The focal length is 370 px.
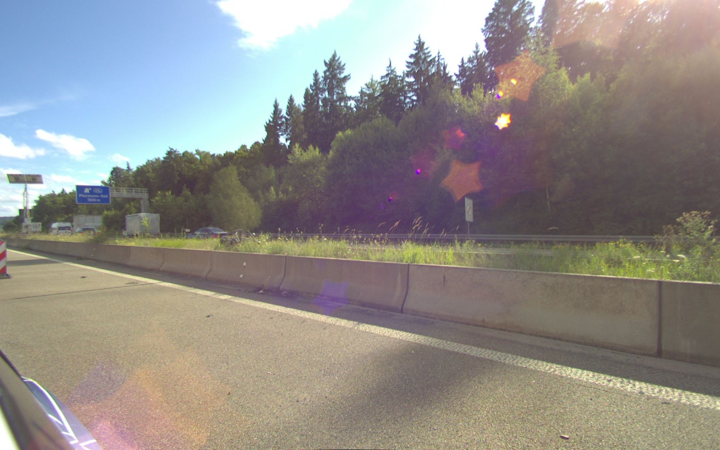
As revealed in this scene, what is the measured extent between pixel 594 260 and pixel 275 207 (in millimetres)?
39070

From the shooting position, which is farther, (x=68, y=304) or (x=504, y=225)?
(x=504, y=225)

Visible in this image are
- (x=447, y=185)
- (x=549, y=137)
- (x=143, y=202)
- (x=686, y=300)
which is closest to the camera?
(x=686, y=300)

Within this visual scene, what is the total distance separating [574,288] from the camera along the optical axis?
4923mm

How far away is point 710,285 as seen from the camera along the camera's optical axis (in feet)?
13.4

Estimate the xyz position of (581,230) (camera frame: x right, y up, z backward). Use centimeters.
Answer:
(1433, -41, -2358)

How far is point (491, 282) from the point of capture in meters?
5.61

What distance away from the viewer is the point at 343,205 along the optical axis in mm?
34898

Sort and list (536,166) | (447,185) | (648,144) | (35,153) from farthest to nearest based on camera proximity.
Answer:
(447,185)
(536,166)
(648,144)
(35,153)

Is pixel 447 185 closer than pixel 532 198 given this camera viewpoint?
No

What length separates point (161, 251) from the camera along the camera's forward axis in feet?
45.1

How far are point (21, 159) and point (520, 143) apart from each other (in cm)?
2708

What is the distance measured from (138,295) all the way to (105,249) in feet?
38.8

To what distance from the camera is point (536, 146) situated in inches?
962

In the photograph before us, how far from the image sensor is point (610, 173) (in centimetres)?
2175

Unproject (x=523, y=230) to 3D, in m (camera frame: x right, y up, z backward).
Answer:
(11.75, -0.44, -26.04)

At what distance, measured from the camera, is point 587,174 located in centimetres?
2292

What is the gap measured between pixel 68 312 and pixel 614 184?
26034mm

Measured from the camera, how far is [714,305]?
4.05 metres

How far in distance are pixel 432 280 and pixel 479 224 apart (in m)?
24.4

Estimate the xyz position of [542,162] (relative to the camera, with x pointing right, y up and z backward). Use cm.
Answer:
(1255, 400, -2497)

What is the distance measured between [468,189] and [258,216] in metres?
21.5

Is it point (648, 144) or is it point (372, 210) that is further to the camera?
point (372, 210)
